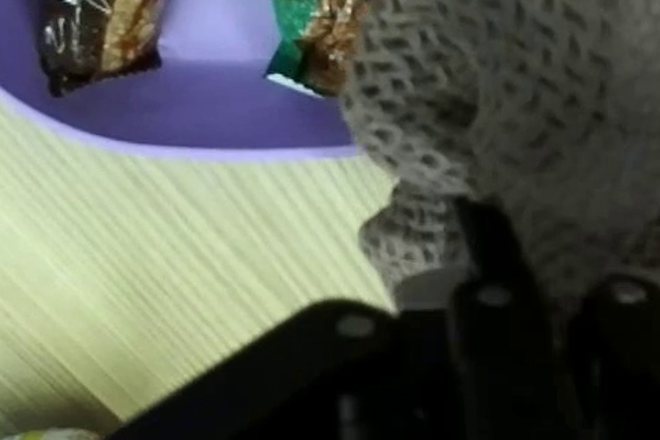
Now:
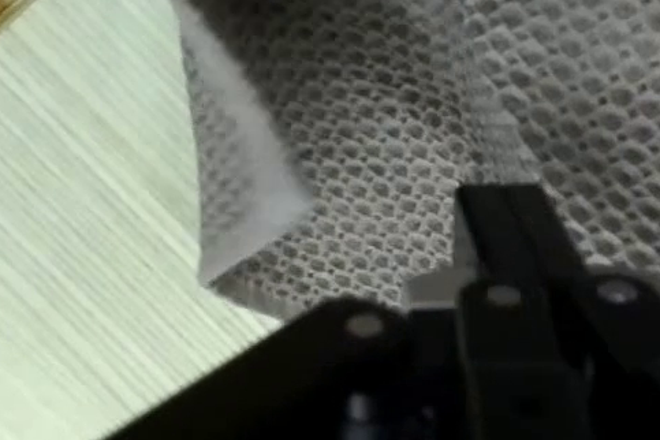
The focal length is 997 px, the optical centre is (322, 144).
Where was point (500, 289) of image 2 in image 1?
on the gripper
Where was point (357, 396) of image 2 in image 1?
on the gripper
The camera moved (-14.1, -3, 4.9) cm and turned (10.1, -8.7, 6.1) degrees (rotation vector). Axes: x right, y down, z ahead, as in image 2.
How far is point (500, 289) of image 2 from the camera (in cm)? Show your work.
In image 1: it moves with the camera, so can't triangulate
Depth ≈ 12.3 cm
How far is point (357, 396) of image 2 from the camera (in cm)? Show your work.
In image 1: it moves with the camera, so can't triangulate
Depth ≈ 11.4 cm
